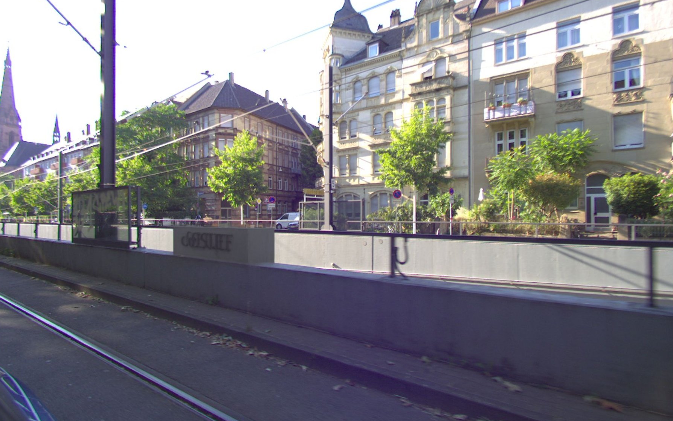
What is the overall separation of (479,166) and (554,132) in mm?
5316

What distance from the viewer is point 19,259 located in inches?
445

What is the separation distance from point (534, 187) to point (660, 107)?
371 inches

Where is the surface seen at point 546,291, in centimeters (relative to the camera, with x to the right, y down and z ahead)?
(539, 202, 989)

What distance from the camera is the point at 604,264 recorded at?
30.1ft

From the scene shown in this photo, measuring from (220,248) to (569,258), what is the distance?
46.8ft

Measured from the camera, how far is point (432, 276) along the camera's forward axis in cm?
1171

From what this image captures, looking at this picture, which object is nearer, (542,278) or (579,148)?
(542,278)

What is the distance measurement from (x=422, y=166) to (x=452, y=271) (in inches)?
421

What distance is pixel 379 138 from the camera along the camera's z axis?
34609mm

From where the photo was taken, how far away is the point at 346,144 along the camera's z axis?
36.8 m

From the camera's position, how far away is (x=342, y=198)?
37.5 metres

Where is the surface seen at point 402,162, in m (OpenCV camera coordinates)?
(3.90, -2.80, 22.52)

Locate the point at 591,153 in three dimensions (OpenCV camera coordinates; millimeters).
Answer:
(16691, -3649, 25297)

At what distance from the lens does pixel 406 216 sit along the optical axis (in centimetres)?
2633

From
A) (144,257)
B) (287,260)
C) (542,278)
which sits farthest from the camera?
(287,260)

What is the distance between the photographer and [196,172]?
5227 centimetres

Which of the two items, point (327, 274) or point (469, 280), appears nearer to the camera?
point (469, 280)

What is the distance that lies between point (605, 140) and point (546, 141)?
363 centimetres

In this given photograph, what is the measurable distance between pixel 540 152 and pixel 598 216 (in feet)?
17.6

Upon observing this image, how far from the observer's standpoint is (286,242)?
1541 centimetres

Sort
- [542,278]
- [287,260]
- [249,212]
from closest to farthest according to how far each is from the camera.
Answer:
[542,278] < [287,260] < [249,212]

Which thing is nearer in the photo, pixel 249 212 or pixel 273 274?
pixel 273 274
